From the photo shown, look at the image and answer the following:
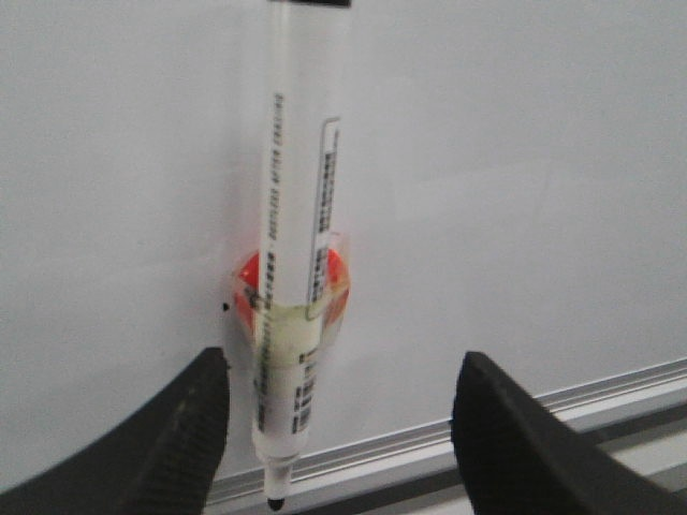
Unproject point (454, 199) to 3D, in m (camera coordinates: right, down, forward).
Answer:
(0.030, -0.010, 0.145)

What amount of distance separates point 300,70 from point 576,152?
0.292 ft

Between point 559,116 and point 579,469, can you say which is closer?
point 579,469

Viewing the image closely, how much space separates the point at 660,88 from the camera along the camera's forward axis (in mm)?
150

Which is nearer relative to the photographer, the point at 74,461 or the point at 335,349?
the point at 74,461

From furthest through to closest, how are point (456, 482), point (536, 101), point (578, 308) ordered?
1. point (456, 482)
2. point (578, 308)
3. point (536, 101)

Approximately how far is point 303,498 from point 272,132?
0.402ft

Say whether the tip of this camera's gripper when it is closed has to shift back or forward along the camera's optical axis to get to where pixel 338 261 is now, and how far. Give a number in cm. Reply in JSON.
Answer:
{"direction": "forward", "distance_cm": 2.3}

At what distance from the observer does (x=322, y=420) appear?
0.542ft

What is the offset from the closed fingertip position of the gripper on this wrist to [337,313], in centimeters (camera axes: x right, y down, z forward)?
(-0.1, -1.1, 3.0)

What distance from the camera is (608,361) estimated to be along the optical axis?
0.643 feet

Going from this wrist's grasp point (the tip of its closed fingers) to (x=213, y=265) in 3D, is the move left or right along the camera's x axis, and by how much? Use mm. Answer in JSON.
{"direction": "left", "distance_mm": 32}

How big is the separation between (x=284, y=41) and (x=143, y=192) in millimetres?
48

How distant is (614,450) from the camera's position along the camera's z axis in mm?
235

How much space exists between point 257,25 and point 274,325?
6.6cm

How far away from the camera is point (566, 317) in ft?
0.587

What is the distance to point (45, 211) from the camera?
0.115 meters

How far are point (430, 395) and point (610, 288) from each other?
7.0cm

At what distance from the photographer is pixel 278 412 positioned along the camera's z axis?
0.134 metres

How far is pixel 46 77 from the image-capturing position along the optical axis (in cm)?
10.5

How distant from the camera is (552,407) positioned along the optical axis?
195mm

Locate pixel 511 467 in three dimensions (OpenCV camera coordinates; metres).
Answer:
(0.026, 0.036, 0.083)

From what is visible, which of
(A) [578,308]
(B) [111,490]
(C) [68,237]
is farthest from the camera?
(A) [578,308]

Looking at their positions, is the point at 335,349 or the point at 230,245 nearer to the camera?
the point at 230,245

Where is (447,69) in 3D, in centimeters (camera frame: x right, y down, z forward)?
(2.5, -4.0, 12.9)

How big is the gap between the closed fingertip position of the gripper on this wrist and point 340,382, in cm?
4.6

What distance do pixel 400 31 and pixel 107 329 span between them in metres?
0.100
